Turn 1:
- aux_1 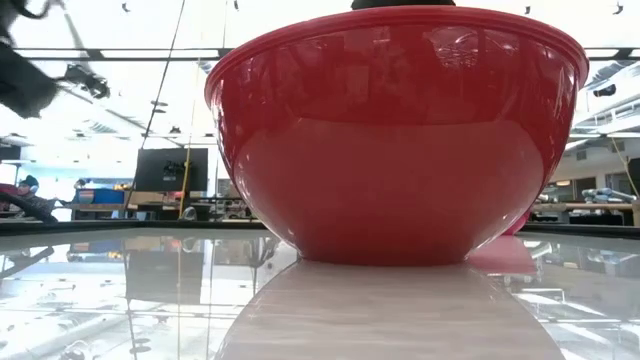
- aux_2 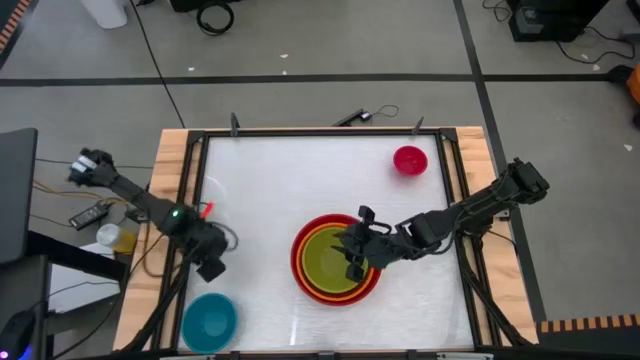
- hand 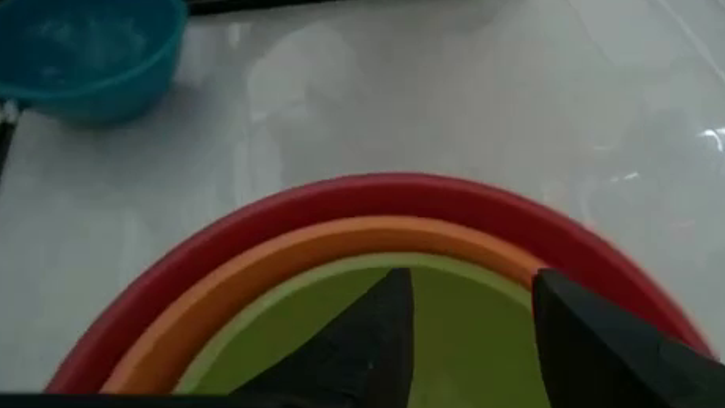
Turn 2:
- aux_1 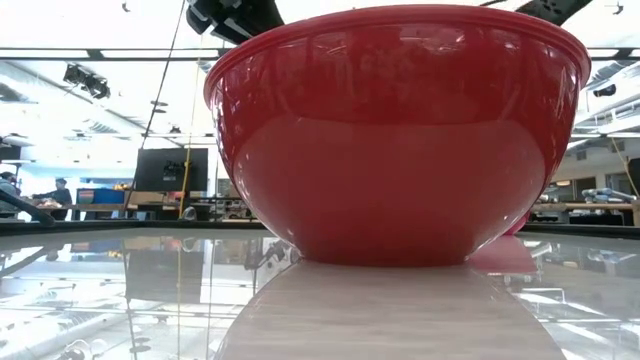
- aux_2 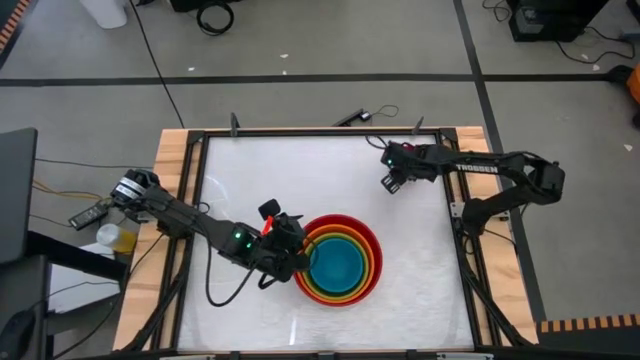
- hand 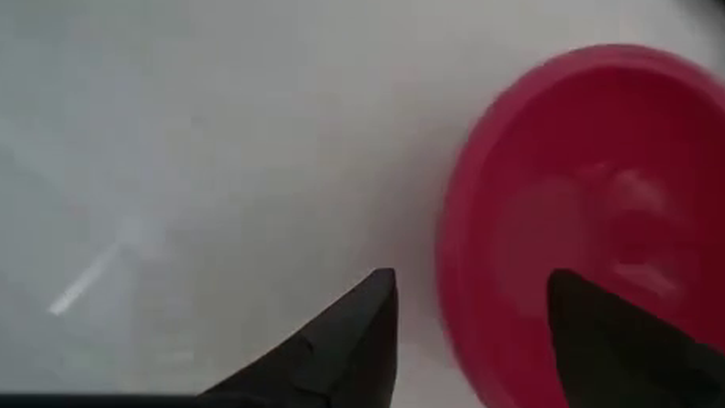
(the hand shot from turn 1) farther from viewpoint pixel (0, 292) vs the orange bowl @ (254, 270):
Pixel (0, 292).
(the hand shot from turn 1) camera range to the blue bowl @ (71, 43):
18 inches.
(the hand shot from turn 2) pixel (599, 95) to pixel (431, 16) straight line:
3 inches.
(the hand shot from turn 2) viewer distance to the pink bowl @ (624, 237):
7 inches.
